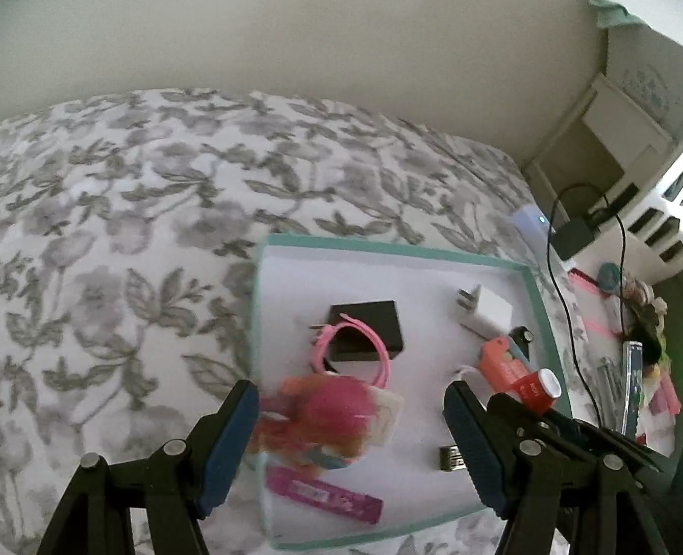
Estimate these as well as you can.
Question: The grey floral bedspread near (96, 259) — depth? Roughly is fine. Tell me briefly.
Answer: Maybe 9 inches.

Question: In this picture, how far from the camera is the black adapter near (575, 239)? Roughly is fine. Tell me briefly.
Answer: 13 inches.

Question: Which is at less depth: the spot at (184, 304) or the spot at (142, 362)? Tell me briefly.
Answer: The spot at (142, 362) is in front.

